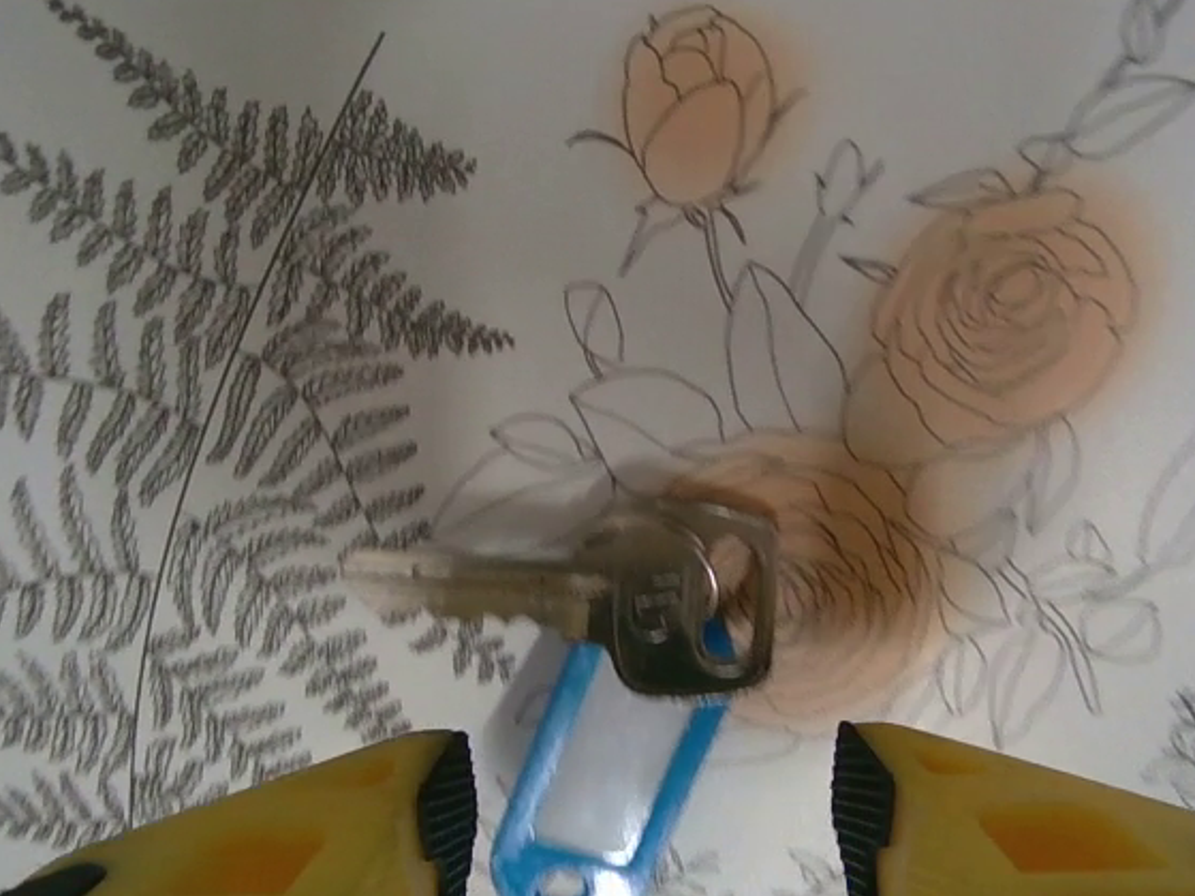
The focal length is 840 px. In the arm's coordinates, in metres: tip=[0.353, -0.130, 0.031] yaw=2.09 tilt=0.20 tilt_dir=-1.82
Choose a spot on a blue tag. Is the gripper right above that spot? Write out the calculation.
Blue tag: pixel (593, 792)
Where the gripper would land: (662, 719)
Offset right in the image ~ -0.011 m
Offset up in the image ~ -0.019 m
Image right, in the arm's axes = (cos(yaw), sin(yaw)) = (cos(2.09), sin(2.09)) = (-0.496, 0.868)
Image up, in the arm's axes = (-sin(yaw), cos(yaw)) = (-0.868, -0.496)
Move = offset right * image right + offset up * image up = -0.011 * (-0.496, 0.868) + (-0.019) * (-0.868, -0.496) = (0.022, 0.000) m
New position = tip + move = (0.353, -0.130) + (0.022, 0.000) = (0.375, -0.130) m
Distance to move = sqrt(0.022**2 + 0.000**2) = 0.022 m
Lined up (within 0.02 m)? 0.022 >= 0.02, so no
